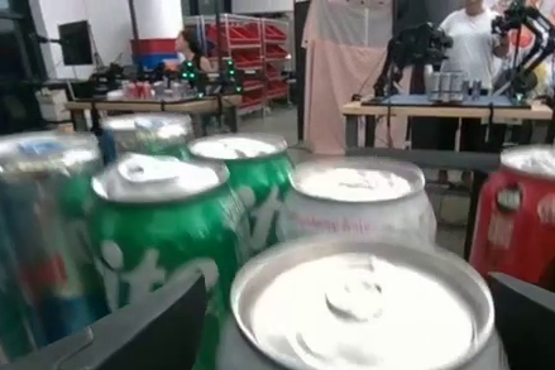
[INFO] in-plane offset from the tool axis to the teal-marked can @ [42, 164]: Left 13.3 centimetres; up 1.6 centimetres
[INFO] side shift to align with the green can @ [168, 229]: Left 6.5 centimetres
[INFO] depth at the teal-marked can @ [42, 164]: 18.3 centimetres
